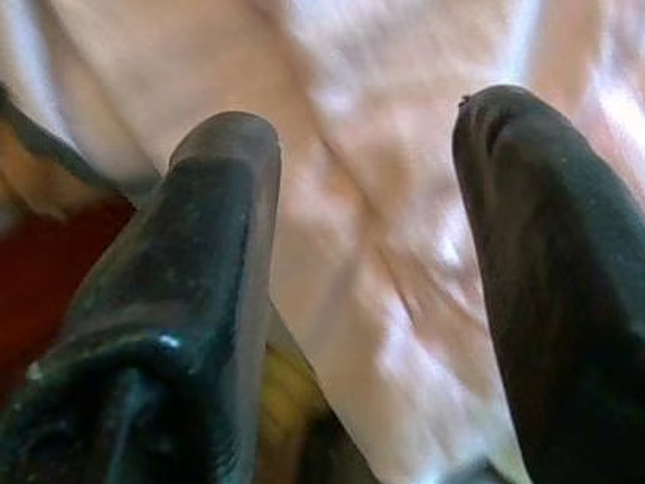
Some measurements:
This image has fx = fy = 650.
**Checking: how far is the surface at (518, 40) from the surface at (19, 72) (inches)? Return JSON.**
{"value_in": 5.4}

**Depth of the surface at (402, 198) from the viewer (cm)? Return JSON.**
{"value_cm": 15.9}

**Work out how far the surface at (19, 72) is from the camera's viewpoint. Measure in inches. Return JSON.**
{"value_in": 7.1}

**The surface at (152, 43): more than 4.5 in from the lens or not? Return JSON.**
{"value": true}

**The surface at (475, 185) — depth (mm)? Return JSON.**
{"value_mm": 94}

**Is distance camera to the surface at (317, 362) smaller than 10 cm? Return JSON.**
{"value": false}

